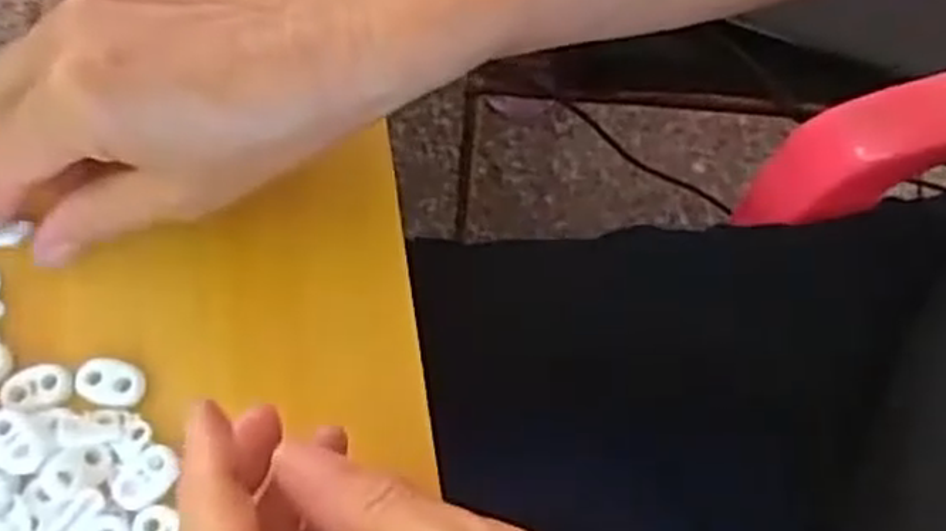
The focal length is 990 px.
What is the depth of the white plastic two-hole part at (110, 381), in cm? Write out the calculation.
Edge pixels: (74, 384), (146, 384)
True size: about 2.3 cm
Size in the image = 146 - 74 = 72 px
Distance from the camera = focal length * true size / size in the image = 990 * 2.3 / 72 = 31.6 cm
